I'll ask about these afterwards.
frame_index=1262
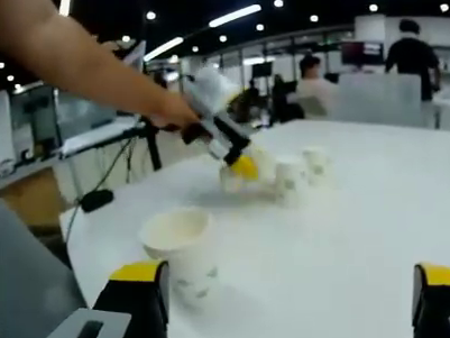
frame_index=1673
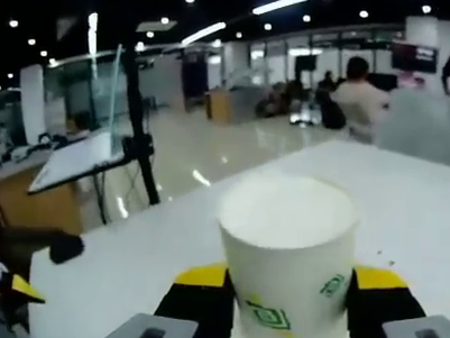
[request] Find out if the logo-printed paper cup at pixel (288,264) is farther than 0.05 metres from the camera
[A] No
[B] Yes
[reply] [B]
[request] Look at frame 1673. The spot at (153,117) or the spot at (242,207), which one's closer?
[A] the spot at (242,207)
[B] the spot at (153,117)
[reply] [A]
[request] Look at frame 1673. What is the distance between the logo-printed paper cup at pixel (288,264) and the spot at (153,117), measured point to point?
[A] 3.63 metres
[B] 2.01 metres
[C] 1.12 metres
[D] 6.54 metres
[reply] [D]
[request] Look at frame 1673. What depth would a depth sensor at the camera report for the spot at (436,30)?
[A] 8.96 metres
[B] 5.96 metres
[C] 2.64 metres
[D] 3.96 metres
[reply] [C]
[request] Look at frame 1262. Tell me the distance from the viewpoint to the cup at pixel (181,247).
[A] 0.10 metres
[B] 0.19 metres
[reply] [B]
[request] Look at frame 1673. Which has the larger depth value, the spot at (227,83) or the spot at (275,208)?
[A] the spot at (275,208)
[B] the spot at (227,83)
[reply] [B]
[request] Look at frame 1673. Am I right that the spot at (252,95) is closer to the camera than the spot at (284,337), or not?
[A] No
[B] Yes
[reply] [A]
